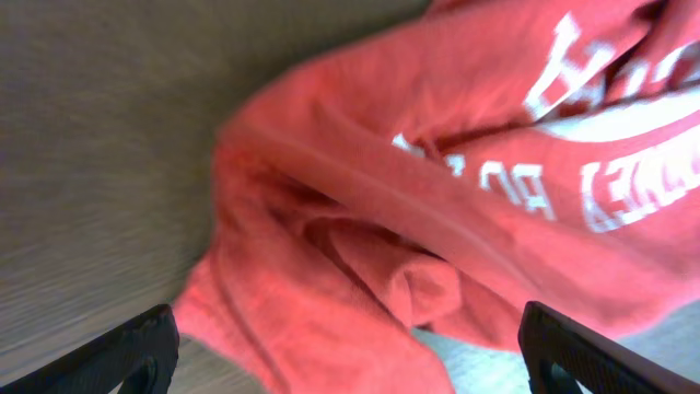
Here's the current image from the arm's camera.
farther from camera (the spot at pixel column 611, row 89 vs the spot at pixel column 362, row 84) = spot at pixel column 611, row 89
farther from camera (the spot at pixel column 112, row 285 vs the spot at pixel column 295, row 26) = spot at pixel column 295, row 26
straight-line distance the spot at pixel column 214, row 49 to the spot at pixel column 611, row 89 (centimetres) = 21.9
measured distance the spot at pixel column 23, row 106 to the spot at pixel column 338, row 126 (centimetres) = 12.3
